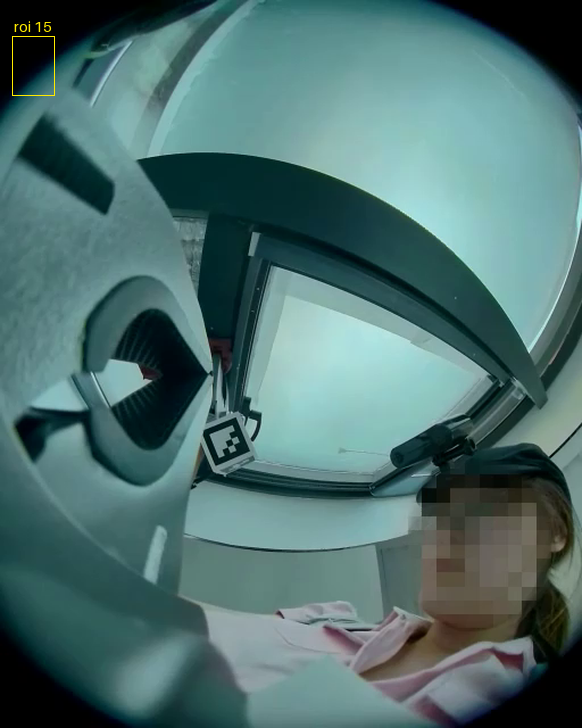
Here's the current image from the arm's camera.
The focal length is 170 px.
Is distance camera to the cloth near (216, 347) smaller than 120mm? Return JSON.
{"estimate": false}
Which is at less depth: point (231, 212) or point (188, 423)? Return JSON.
{"estimate": "point (188, 423)"}
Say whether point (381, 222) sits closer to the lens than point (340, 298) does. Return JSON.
{"estimate": true}
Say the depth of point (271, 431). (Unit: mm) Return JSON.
{"estimate_mm": 573}
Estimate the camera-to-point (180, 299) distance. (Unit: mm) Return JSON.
{"estimate_mm": 69}
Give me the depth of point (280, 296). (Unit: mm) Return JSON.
{"estimate_mm": 317}
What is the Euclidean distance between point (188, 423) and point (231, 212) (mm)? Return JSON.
{"estimate_mm": 220}
